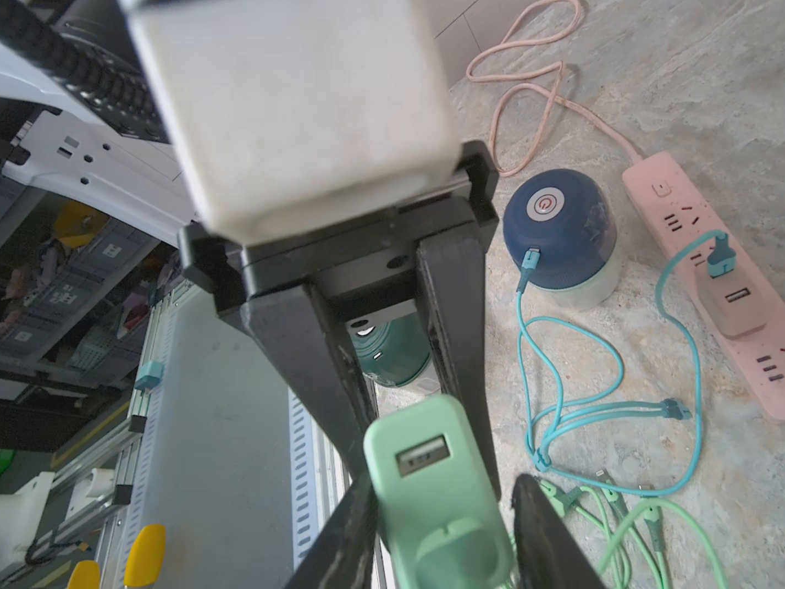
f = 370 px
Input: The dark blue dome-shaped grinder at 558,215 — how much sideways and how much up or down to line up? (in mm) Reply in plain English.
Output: That's 87 millimetres right and 2 millimetres up.
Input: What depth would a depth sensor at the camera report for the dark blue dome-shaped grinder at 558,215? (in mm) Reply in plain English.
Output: 284 millimetres from the camera.
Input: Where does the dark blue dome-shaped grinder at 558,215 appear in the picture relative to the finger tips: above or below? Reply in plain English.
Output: The dark blue dome-shaped grinder at 558,215 appears above the finger tips in the picture.
